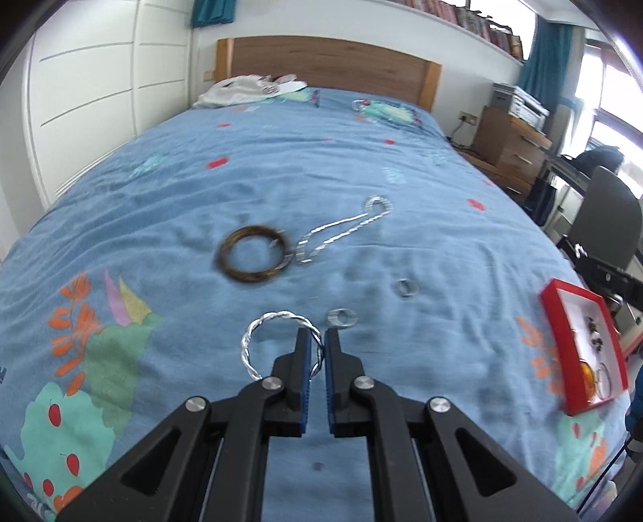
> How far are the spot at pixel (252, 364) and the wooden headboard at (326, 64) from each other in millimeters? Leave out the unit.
1755
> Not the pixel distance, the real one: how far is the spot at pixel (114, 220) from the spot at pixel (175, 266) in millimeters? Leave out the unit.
163
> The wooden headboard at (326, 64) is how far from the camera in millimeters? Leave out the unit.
1201
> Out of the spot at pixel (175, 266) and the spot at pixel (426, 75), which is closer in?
spot at pixel (175, 266)
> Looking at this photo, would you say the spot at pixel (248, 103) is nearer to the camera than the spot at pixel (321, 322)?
No
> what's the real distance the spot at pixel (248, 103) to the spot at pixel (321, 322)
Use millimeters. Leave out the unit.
1235
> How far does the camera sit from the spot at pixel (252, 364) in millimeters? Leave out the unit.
170
